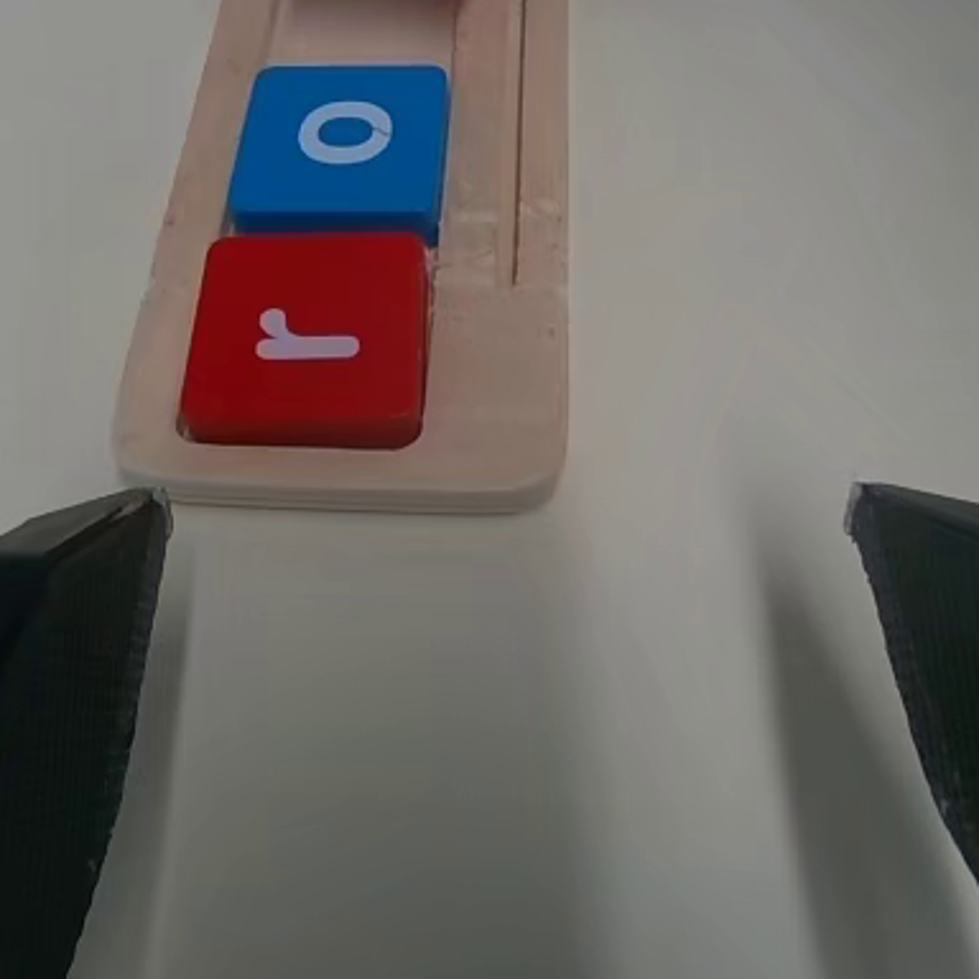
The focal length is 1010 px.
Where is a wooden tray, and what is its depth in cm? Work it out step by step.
Position in the image: (485, 19)
Edges: (174, 186), (564, 186)
Size in pixels = 564 - 174 = 390 px
Physical size ~ 6.0 cm
Distance = focal length * physical size / size in pixels = 1010 * 6.0 / 390 = 15.5 cm
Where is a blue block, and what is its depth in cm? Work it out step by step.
Position in the image: (342, 146)
Edges: (240, 144), (444, 156)
Size in pixels = sqrt((444 - 240)**2 + (156 - 144)**2) = 204 px
Physical size ~ 3.1 cm
Distance = focal length * physical size / size in pixels = 1010 * 3.1 / 204 = 15.3 cm
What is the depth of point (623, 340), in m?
0.143
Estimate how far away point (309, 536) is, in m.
0.130
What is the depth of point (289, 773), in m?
0.115
